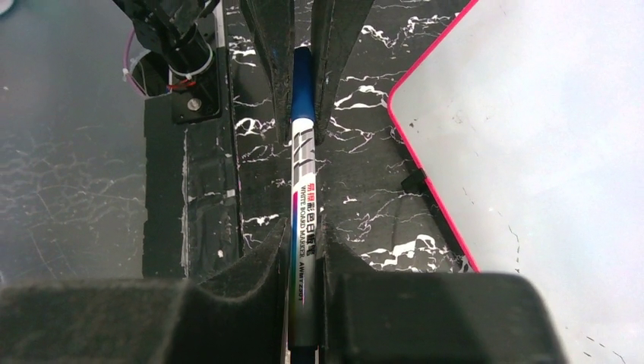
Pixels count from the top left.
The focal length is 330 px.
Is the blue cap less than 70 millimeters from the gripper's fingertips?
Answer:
Yes
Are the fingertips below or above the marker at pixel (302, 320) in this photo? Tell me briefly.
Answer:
The fingertips appear above the marker at pixel (302, 320) in the photo.
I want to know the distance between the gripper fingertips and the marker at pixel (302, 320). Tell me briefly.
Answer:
Something like 51 millimeters.
